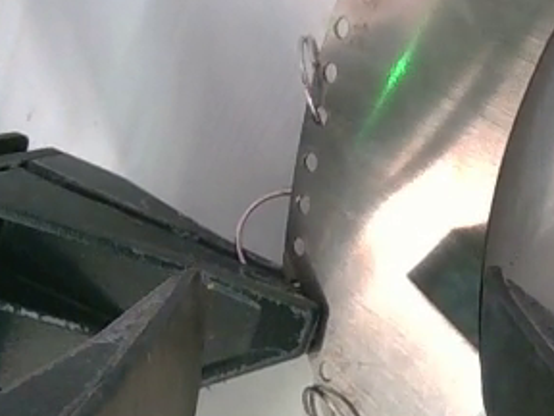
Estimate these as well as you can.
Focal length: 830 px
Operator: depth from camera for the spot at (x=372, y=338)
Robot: 17cm.
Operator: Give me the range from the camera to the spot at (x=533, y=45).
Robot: 14cm or so.
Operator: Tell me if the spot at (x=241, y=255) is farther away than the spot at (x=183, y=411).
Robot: Yes.
